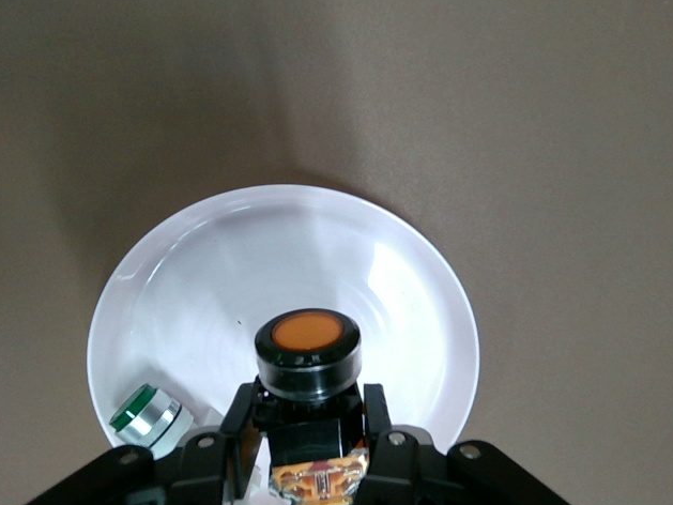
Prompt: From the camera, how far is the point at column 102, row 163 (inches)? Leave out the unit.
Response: 7.2

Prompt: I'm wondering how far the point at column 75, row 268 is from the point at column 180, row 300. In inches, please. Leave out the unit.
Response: 2.0

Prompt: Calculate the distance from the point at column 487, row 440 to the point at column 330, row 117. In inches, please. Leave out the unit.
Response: 7.8

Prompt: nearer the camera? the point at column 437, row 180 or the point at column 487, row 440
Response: point at column 437, row 180

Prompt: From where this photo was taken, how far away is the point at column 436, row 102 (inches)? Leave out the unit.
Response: 7.4

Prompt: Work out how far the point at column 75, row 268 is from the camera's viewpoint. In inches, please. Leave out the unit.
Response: 7.7

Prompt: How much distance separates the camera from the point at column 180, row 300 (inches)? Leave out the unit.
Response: 7.8

